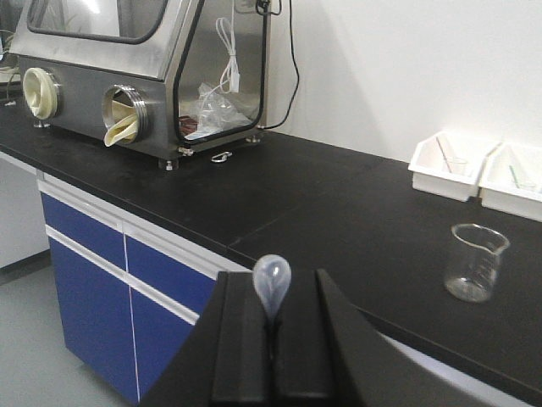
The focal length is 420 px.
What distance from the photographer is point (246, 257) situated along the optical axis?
0.71m

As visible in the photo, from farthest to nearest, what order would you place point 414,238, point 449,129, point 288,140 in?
point 288,140 > point 449,129 > point 414,238

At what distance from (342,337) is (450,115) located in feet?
3.93

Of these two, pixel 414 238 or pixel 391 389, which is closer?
pixel 391 389

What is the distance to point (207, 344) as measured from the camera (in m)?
0.09

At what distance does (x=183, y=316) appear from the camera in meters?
0.92

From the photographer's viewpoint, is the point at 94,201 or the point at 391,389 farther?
the point at 94,201

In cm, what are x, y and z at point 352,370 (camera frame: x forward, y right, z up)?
(7.3, 1.4, -3.1)

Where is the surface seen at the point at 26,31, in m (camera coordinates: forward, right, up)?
(1.266, -0.737, 0.479)

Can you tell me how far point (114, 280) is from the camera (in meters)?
1.06

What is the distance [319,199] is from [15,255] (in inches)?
60.53

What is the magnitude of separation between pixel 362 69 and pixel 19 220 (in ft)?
5.08

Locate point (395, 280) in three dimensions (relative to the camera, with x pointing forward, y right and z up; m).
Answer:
(0.672, 0.199, -0.145)

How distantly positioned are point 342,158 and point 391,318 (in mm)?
739

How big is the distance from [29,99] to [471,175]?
1.27 m

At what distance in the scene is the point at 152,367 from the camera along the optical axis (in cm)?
107.0

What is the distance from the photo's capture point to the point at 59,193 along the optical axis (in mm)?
1114

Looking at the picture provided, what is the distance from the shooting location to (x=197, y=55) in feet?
3.70

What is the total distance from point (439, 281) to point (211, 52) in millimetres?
838

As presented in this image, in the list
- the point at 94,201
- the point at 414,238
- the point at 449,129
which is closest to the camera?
the point at 414,238

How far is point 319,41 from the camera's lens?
1325 mm

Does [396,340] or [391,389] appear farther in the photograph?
[396,340]

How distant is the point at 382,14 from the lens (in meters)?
1.19
